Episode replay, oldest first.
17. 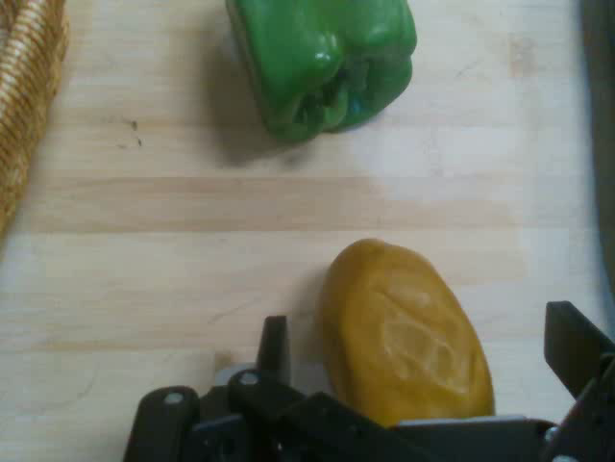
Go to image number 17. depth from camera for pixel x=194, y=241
9.7 inches.
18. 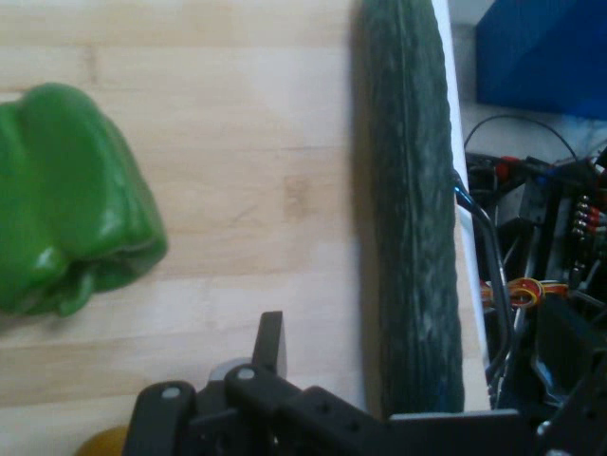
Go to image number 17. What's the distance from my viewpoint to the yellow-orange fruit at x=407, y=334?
7.2 inches.
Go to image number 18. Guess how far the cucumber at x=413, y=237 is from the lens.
10.3 inches.
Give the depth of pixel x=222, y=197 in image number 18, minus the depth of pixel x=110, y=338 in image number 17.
1.9 inches.
